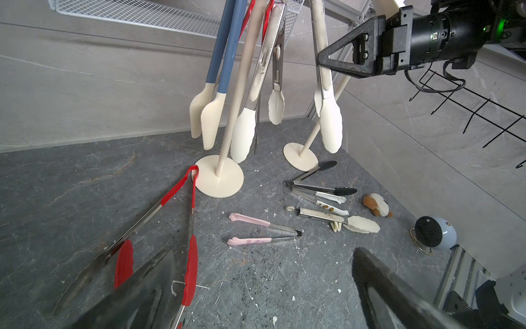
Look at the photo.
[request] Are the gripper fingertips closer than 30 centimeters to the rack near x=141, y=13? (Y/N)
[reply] N
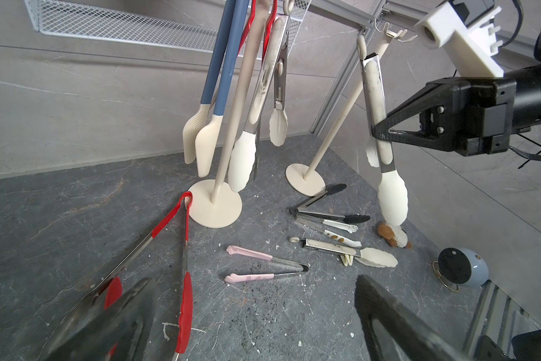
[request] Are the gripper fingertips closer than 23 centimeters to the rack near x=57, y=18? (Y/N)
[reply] N
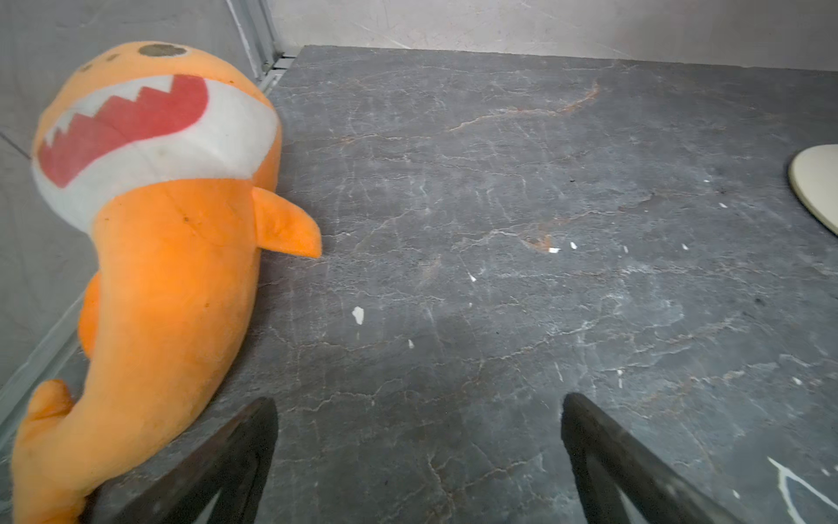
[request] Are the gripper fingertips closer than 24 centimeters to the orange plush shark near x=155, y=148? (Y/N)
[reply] Y
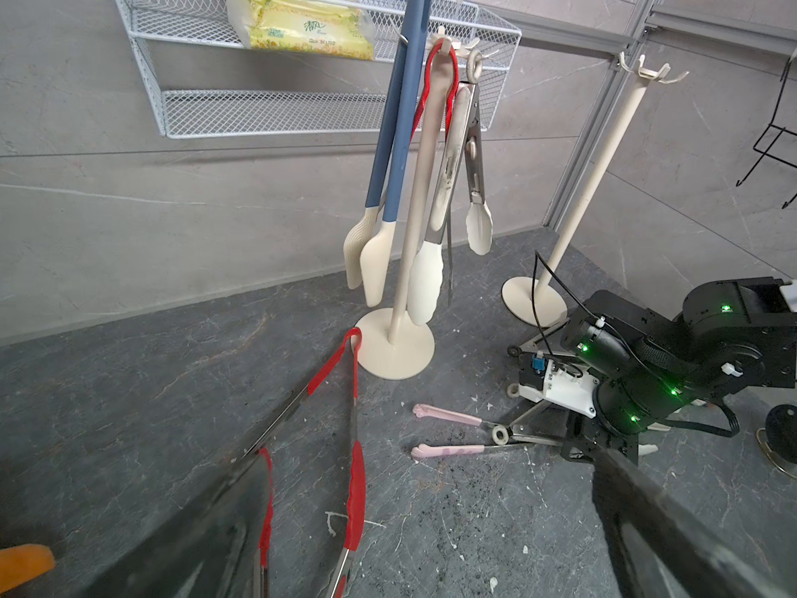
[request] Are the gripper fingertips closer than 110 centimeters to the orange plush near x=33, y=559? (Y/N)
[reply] Y
